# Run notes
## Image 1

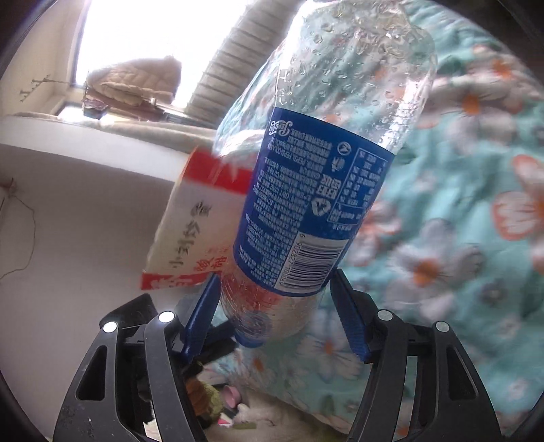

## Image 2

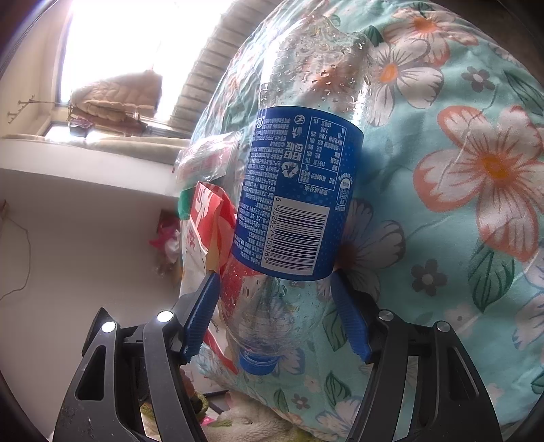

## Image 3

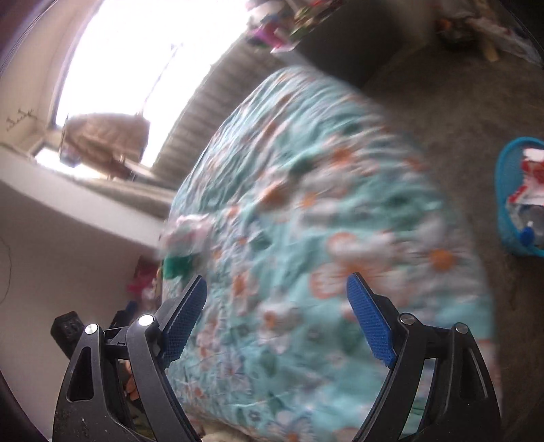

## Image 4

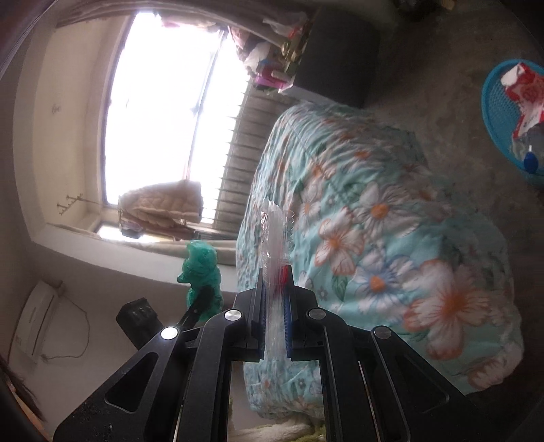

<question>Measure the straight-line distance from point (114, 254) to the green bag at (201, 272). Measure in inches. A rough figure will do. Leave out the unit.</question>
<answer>61</answer>
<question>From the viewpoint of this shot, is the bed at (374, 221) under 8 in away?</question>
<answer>Yes.</answer>
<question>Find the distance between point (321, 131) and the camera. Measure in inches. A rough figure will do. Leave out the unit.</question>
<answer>10</answer>
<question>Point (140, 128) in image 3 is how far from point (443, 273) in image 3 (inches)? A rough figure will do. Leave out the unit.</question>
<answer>86</answer>
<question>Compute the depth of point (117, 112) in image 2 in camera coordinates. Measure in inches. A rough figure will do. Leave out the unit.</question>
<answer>46</answer>
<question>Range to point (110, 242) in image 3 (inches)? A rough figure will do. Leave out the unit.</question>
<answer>41</answer>
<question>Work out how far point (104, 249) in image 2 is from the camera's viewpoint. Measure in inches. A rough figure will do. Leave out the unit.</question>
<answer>45</answer>
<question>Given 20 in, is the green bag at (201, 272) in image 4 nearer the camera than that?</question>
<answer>Yes.</answer>
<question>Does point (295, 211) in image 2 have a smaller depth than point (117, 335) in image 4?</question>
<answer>Yes.</answer>
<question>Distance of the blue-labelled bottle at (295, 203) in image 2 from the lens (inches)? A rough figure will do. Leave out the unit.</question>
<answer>3</answer>
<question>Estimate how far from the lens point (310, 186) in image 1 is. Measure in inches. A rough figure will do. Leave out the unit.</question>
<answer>3</answer>
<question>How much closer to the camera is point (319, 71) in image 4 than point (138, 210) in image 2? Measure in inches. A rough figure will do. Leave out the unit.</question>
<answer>13</answer>
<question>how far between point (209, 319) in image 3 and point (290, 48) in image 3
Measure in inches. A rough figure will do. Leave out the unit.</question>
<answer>37</answer>
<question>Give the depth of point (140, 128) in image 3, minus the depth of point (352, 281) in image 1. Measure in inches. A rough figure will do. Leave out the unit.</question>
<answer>54</answer>
